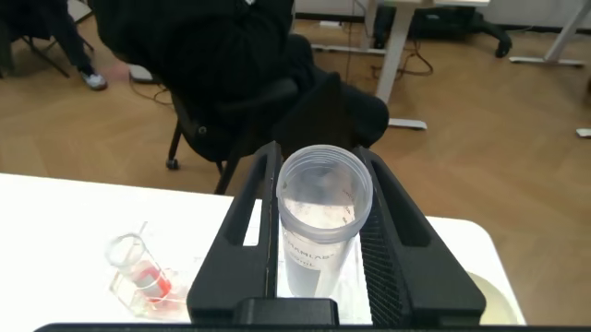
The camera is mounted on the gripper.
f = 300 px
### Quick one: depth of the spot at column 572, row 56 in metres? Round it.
2.4 m

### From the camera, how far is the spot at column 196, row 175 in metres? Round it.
1.4 m

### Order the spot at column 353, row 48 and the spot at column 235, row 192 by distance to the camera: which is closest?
The spot at column 235, row 192

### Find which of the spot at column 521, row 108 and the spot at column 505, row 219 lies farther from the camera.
The spot at column 521, row 108

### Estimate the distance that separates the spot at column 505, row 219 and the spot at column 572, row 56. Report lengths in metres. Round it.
2.1 m

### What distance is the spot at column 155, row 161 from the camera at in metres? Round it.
1.5 m

